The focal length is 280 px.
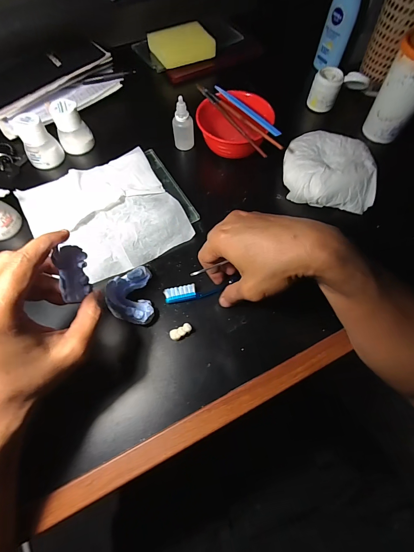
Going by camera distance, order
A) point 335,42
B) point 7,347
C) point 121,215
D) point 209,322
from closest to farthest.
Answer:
point 7,347 < point 209,322 < point 121,215 < point 335,42

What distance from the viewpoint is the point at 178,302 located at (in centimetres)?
33.6

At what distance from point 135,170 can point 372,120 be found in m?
0.37

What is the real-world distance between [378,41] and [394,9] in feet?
0.14

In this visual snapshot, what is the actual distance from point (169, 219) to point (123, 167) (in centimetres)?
11.0

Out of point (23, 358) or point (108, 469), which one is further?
point (108, 469)

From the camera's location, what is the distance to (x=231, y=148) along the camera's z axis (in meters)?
0.40

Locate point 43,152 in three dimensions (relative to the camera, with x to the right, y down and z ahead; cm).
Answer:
(-23.8, -18.0, 40.9)

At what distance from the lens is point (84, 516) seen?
3.281 ft

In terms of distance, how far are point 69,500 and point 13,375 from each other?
14.0 centimetres

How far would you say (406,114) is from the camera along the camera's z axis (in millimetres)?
397

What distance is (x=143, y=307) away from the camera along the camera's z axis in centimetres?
31.9

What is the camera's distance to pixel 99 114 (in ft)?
1.61

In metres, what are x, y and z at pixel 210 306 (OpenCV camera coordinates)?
(0.004, 0.036, 0.336)

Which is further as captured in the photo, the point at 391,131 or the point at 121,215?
the point at 391,131

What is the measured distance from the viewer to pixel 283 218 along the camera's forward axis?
260 millimetres

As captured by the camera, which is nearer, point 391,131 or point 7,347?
point 7,347

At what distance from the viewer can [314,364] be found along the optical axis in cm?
30.6

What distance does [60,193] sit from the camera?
37.5 centimetres

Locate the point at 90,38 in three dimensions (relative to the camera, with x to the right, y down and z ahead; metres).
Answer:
(-0.214, -0.438, 0.519)

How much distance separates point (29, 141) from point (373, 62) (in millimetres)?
555

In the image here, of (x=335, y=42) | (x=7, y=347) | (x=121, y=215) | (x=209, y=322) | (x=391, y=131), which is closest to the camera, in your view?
(x=7, y=347)

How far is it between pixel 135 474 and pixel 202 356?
124 mm
